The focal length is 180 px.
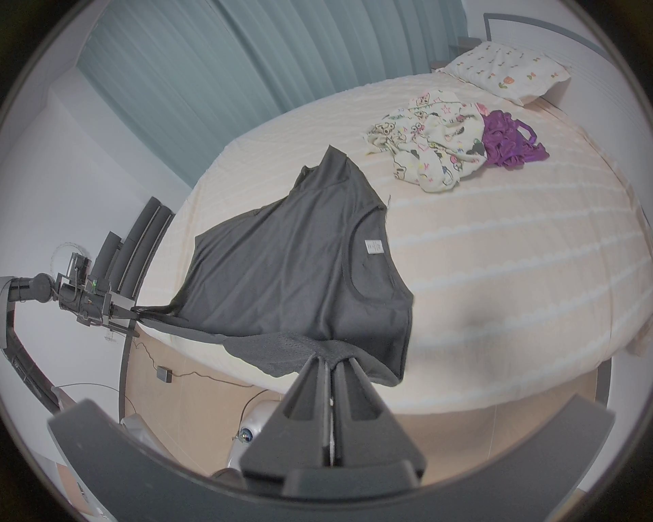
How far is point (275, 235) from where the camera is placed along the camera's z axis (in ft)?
1.221

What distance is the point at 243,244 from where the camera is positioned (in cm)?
40.7

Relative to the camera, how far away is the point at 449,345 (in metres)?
0.180

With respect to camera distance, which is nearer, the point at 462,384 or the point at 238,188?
the point at 462,384

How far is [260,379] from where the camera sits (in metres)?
0.256

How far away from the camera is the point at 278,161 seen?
0.573m

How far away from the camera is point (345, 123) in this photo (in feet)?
1.793

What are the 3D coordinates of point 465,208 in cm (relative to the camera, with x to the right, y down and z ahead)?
(24.0, -9.2, 24.6)

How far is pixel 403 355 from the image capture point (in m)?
0.193

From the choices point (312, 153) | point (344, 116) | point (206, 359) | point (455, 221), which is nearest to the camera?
point (455, 221)

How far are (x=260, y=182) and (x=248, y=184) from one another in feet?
0.223

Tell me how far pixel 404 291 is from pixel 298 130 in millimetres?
810

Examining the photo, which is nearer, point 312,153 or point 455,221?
point 455,221

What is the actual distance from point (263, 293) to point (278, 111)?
165.3cm

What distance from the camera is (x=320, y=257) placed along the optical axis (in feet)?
0.987

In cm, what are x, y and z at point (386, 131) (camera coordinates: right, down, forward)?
(13.9, -30.0, 33.3)

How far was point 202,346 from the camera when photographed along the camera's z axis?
322 millimetres

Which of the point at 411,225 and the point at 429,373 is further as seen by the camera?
the point at 411,225

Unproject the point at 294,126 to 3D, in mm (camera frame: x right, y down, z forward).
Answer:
(-153, -669, 731)

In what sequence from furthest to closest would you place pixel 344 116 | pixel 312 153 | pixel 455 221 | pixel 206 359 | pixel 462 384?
pixel 344 116, pixel 312 153, pixel 206 359, pixel 455 221, pixel 462 384

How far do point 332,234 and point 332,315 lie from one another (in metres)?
0.144

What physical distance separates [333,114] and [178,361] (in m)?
1.713

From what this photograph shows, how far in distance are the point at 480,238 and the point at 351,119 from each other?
2.001 feet
